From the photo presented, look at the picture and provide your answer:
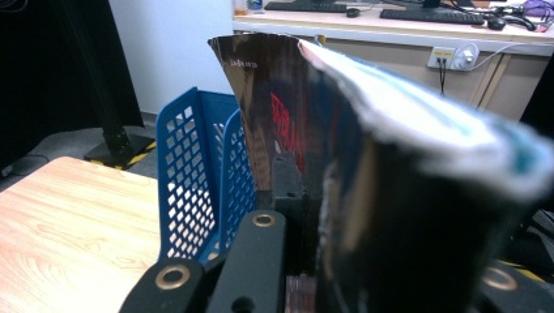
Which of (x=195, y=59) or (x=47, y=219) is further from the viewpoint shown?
(x=195, y=59)

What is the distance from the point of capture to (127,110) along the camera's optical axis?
5.459 ft

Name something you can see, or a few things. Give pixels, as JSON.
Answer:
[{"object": "book", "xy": [365, 170]}]

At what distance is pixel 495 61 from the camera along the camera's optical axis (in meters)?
1.150

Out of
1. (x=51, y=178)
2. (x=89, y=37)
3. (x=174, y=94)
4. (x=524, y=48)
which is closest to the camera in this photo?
(x=51, y=178)

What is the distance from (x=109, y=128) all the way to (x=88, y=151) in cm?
25.6

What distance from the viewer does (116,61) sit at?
1.474 m

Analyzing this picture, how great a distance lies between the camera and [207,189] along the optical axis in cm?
44.5

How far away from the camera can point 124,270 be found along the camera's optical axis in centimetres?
45.4

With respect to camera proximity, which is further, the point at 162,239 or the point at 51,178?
the point at 51,178

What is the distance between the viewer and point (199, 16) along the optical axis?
1410mm

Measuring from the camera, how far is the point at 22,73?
1387 mm

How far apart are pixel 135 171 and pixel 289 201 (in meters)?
1.725

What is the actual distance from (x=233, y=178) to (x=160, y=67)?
1.543 m

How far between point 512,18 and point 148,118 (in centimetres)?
203.3

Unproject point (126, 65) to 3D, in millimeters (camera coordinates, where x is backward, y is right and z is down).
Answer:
(-1492, -794, -479)

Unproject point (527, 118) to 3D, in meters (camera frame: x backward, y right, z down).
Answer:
(-1.002, 0.892, -0.136)

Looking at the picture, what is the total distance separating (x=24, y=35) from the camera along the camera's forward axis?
133.9 centimetres
